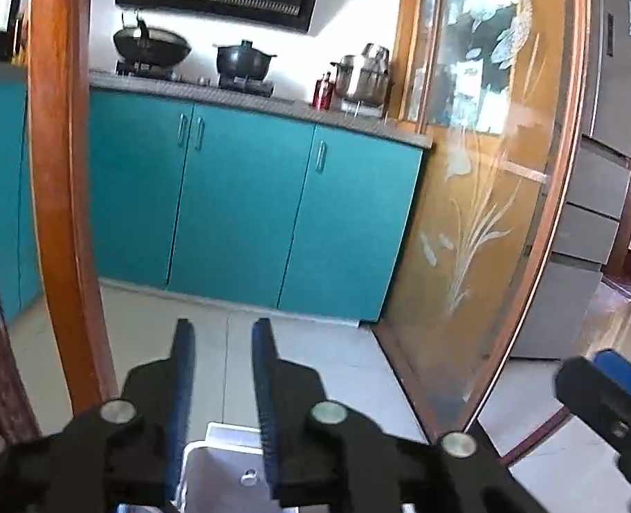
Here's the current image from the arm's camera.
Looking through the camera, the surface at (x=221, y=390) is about 1.126 m away.
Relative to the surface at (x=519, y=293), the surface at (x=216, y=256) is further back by 0.559 m.
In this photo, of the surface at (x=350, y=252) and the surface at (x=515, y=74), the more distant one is the surface at (x=350, y=252).
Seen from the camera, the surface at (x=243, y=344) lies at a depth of 1.371 m.
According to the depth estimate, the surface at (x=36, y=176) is 0.195 m from the camera.
